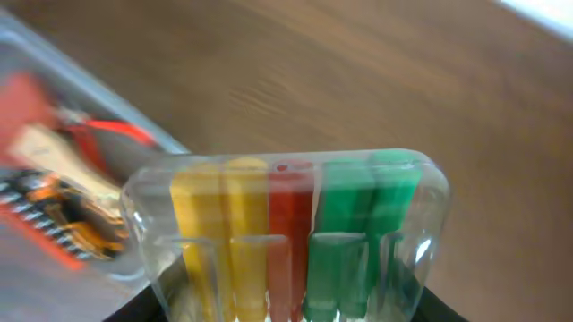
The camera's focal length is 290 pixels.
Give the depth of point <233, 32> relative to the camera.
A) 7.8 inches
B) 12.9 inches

B) 12.9 inches

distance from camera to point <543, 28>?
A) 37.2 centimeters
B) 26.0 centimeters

A) 37.2 centimeters

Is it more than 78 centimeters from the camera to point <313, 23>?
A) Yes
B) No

B) No

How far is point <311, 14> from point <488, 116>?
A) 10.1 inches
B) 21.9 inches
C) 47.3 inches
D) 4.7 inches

A) 10.1 inches

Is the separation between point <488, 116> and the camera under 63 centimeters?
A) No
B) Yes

B) Yes

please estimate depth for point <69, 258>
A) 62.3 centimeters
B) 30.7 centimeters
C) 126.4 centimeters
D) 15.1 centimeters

B) 30.7 centimeters

